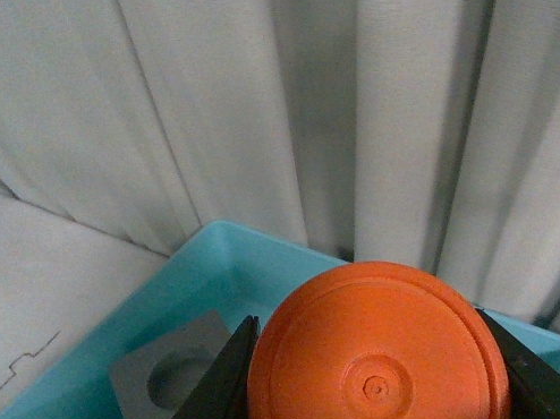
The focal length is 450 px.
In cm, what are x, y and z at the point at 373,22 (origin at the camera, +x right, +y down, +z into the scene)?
(4.5, -9.0, 21.6)

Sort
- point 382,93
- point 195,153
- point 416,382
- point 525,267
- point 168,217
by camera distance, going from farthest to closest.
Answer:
point 168,217, point 195,153, point 525,267, point 382,93, point 416,382

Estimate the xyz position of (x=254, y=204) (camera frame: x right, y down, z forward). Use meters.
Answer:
(-0.021, -0.004, 0.382)

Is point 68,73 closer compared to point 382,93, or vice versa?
point 382,93

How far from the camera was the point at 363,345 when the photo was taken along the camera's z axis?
0.251 feet

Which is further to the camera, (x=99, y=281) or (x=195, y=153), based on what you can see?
(x=99, y=281)

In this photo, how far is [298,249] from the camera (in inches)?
14.17

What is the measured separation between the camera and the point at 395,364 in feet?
0.248

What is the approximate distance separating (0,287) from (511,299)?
1.783 ft

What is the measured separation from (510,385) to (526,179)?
0.185 metres

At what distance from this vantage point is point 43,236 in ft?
1.979

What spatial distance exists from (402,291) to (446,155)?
207 mm

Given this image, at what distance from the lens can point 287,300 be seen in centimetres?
8.3

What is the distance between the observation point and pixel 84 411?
338 mm

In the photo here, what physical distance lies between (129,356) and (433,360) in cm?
30.0

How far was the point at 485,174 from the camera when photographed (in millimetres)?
246

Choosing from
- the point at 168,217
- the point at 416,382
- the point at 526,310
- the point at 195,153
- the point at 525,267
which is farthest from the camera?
the point at 168,217

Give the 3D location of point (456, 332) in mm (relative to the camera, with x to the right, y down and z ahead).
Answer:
(31, 22, 76)

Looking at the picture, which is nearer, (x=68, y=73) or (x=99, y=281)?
(x=68, y=73)

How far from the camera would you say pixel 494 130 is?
0.227 meters

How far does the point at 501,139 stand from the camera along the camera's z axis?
0.747 feet

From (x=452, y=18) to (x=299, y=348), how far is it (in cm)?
19.2

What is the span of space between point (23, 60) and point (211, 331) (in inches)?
11.48
